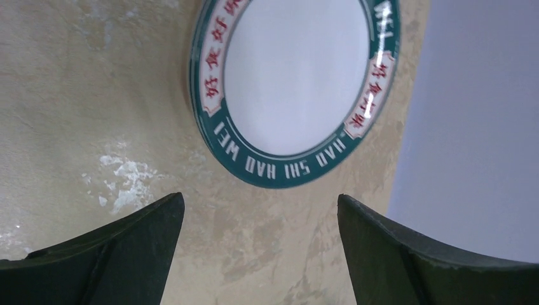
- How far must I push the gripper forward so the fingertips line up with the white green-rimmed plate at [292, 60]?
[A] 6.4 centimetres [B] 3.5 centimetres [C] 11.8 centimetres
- C
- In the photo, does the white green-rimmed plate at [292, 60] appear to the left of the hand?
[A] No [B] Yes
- A
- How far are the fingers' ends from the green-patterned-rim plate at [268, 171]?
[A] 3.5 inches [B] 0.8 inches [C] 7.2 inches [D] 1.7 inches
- A
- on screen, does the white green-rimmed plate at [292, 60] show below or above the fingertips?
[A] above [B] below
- A
